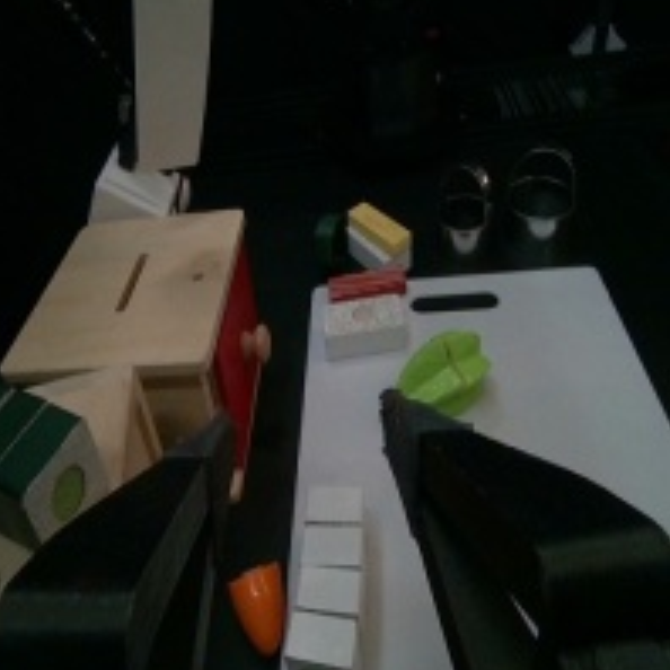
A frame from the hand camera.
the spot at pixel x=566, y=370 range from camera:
41.4 centimetres
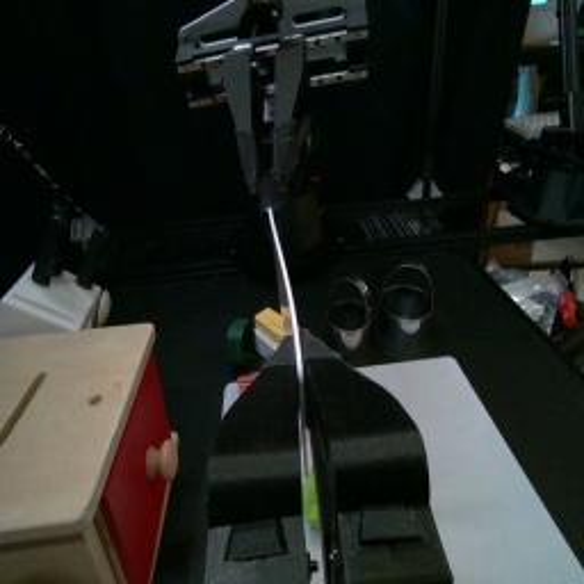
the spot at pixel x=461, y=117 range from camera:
65.0 centimetres
